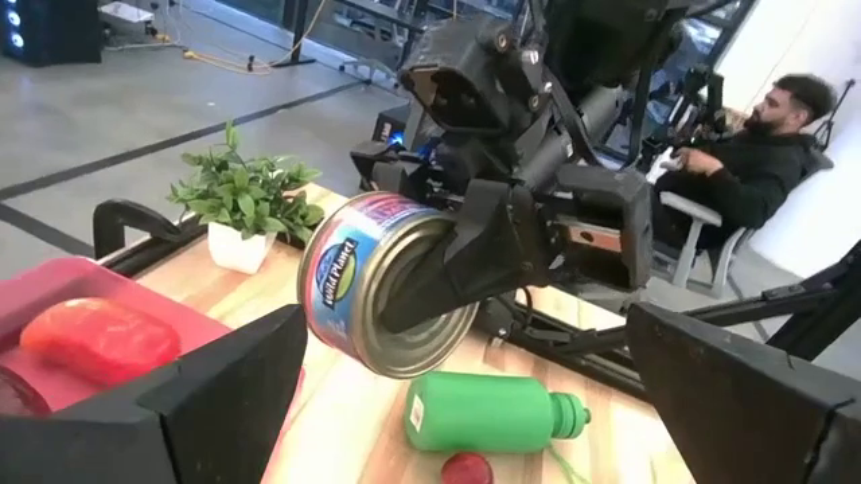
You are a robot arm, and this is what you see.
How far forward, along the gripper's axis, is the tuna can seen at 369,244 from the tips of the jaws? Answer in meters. 0.073 m
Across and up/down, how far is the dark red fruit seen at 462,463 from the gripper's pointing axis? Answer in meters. 0.014 m right, 0.251 m down
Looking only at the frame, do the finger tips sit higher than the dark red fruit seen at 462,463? yes
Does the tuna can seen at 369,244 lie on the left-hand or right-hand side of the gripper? left
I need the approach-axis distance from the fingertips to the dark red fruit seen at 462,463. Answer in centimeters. 19.4 cm
